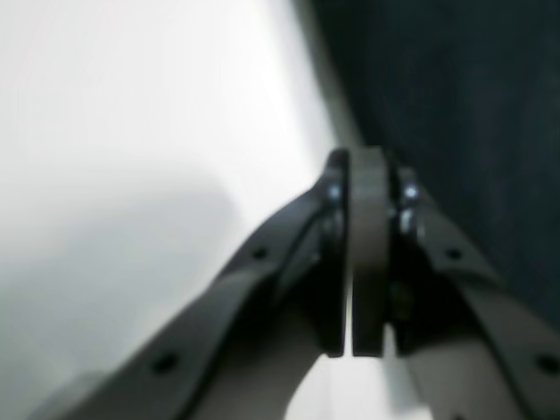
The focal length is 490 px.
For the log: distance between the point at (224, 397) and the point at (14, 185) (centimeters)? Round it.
12cm.
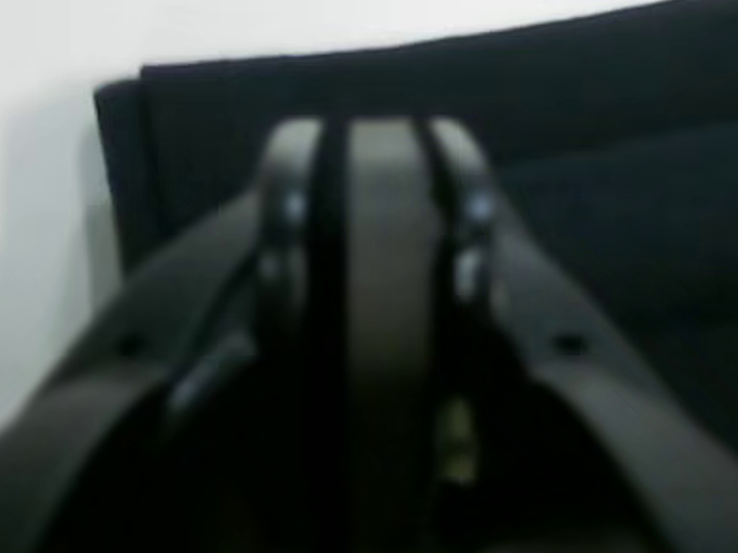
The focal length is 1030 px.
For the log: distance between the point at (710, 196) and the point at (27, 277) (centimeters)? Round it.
13cm.
